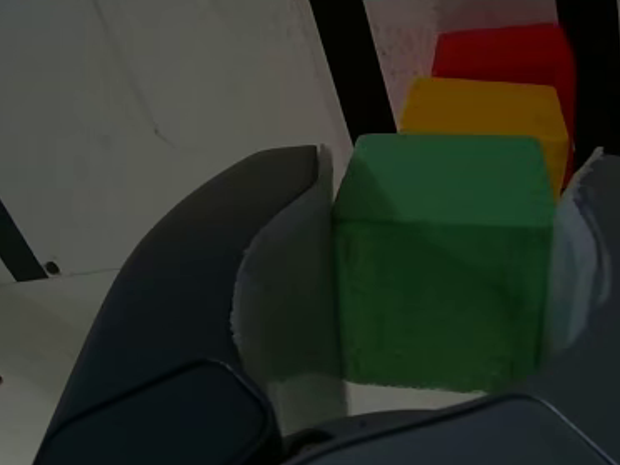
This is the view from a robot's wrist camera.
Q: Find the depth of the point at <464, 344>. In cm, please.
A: 11.1 centimeters
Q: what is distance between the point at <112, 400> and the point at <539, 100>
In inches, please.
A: 5.5 inches
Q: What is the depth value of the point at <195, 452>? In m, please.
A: 0.065 meters
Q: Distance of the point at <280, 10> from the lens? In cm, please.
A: 22.7 centimeters
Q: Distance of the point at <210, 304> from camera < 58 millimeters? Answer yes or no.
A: No
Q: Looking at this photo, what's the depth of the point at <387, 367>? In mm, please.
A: 116 millimeters
